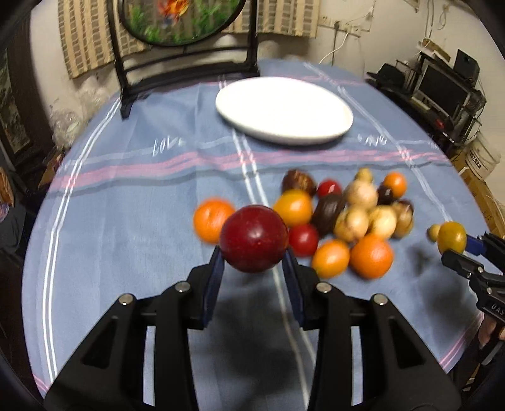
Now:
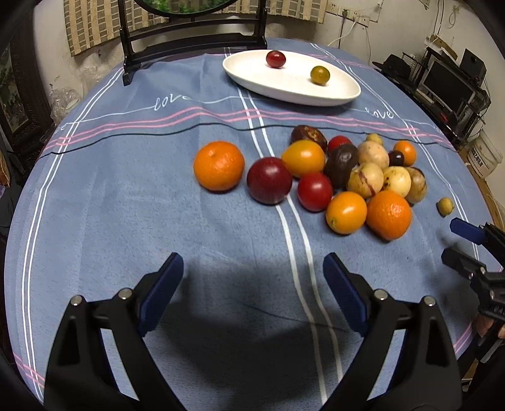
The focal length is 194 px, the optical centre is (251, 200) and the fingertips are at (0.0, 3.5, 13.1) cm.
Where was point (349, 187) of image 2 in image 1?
[335, 233]
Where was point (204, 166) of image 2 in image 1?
[202, 225]
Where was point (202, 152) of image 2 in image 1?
[200, 211]
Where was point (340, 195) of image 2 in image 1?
[324, 246]
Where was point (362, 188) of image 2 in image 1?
[346, 235]
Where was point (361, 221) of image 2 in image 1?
[344, 267]
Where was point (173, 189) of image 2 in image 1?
[177, 241]
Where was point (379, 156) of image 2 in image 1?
[367, 196]
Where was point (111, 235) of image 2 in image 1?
[126, 281]
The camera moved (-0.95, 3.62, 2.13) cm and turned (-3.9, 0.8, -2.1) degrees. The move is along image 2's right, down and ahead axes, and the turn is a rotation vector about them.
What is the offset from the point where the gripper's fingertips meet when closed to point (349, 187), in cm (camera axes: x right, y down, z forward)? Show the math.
Same point in image 1: (335, 233)
Lens distortion: too large to triangulate
Depth by eye ≈ 16.5 cm
Right of the camera ≈ 9.1 cm
Down from the camera ≈ -1.2 cm
From the fingertips = (right, down, depth) − fingertips = (9.1, -1.2, 16.5) − (0.0, 3.5, 13.1) = (9.1, -4.7, 3.4) cm
Would the fingertips close on that exact spot? no
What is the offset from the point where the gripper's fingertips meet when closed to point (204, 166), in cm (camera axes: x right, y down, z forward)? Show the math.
Same point in image 1: (202, 225)
Lens distortion: small
Without the rotation = (202, 225) rotated by (3.9, -0.8, 2.1) degrees = (199, 210)
Disparity in y = 210 − 166 = 44 px
Pixels from centre = 210 − 200 = 10 px
Depth = (focal length × move down − pixels from centre × move ahead) ÷ disparity = (194 × 3.62 − 10 × 2.13) ÷ 44 = (702.28 − 21.3) ÷ 44 = 680.98 ÷ 44 = 15.5 cm
Right of the camera ≈ -3.9 cm
Down from the camera ≈ -2.8 cm
From the fingertips = (right, down, depth) − fingertips = (-3.9, -2.8, 15.5) − (0.0, 3.5, 13.1) = (-3.9, -6.3, 2.4) cm
Would the fingertips close on that exact spot? no
